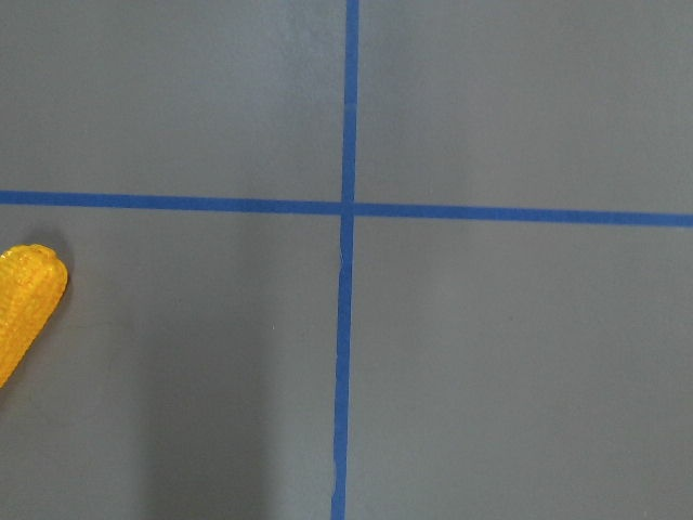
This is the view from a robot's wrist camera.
### How far off is the surface at column 319, row 104 from whoever took this picture? Report lengths in mm. Tell me briefly.
Maybe 386 millimeters.

### How far does the camera sit from the surface at column 517, row 446? Report lengths in mm. Tell me briefly.
370 millimeters, roughly.

### Work out how far the surface at column 423, row 303 is from the camera's viewpoint. Report lengths in mm. Tell me briefly.
Around 377 millimeters.

### Find the depth of the surface at column 482, row 94. Report lengths in mm. Tell me briefly.
392 millimeters.

### Estimate the camera's range to the surface at column 566, row 95. Report lengths in mm. Answer in a sentence.
It's 395 millimeters away.

### Depth of the surface at column 554, row 281 from the viewer? Report lengths in mm. Tell me briefly.
Roughly 382 millimeters from the viewpoint.

